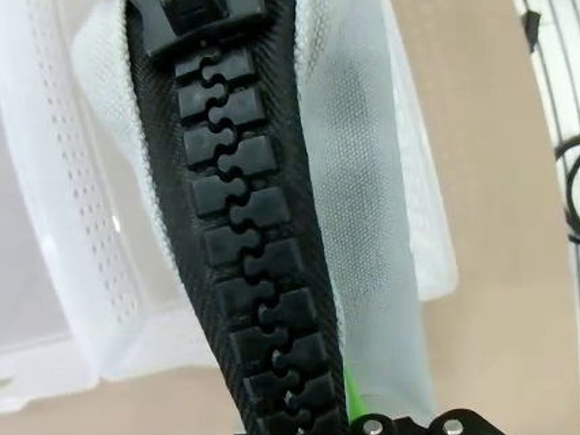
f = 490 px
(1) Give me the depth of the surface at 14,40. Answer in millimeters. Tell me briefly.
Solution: The surface at 14,40 sits 252 millimeters from the camera.
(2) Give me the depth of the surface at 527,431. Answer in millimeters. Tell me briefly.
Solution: The surface at 527,431 sits 359 millimeters from the camera.
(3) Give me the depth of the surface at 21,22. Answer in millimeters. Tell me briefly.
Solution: The surface at 21,22 sits 260 millimeters from the camera.
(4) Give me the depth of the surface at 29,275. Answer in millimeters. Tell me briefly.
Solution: The surface at 29,275 sits 334 millimeters from the camera.
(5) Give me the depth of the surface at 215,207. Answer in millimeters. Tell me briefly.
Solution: The surface at 215,207 sits 75 millimeters from the camera.
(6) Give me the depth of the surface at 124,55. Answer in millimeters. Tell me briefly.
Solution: The surface at 124,55 sits 80 millimeters from the camera.
